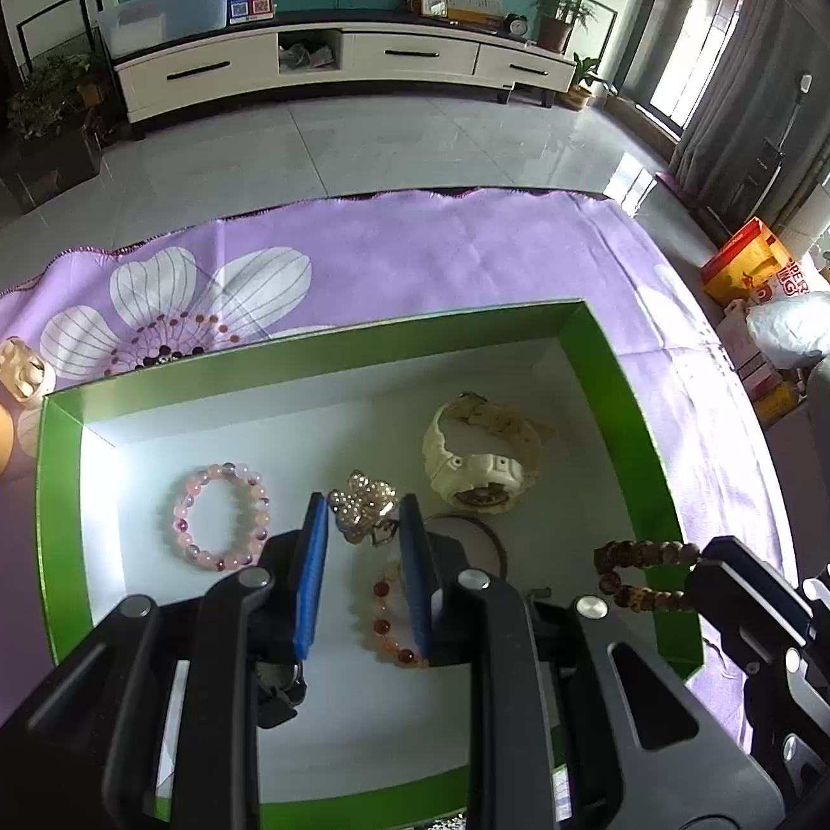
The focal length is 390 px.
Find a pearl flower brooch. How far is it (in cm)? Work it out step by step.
Location: (365, 508)
Edges: (359, 543), (365, 474)
Size in the image = √((365 - 359)² + (543 - 474)²) = 69 px
Physical size ≈ 2.3 cm
Distance = focal length × physical size / size in the image = 390 × 2.3 / 69 = 13.0 cm
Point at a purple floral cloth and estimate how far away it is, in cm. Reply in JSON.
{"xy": [426, 256], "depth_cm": 28.2}
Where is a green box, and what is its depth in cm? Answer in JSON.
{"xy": [604, 371], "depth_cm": 17.4}
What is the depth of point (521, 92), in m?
1.44
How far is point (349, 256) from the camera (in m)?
0.28
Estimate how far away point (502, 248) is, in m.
0.29
